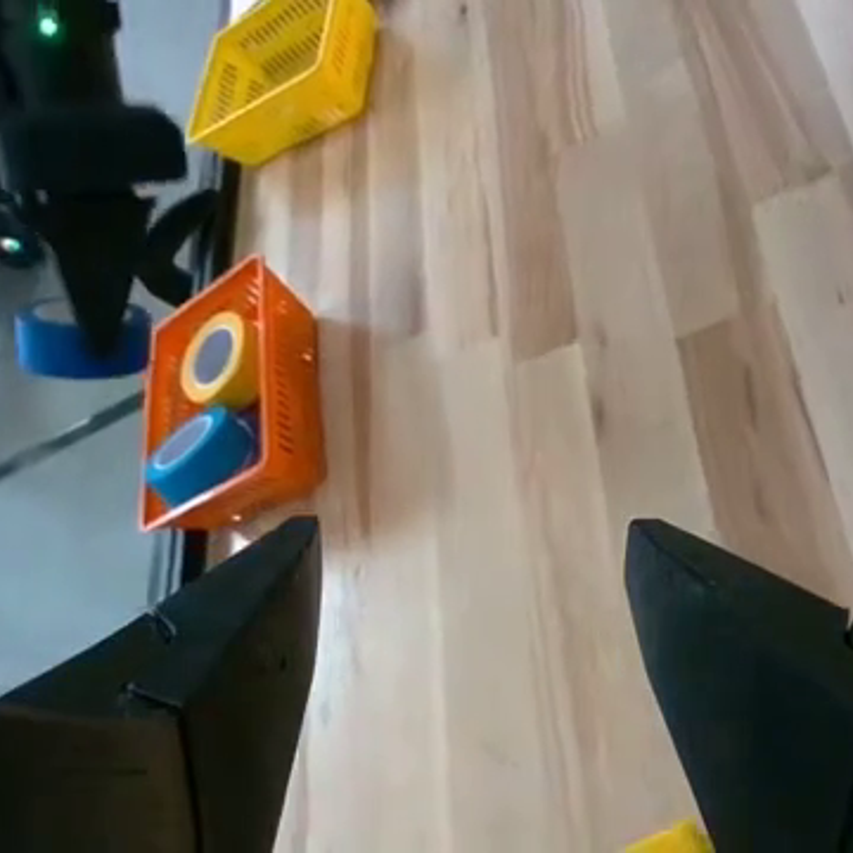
For it to be horizontally centred in the picture, the yellow roll at (219, 366) would have to travel to the right.
To get the yellow roll at (219, 366) to the position of the orange basket at (283, 475), move it in camera terms 5.1 cm right, 6.5 cm down and 5.9 cm back.
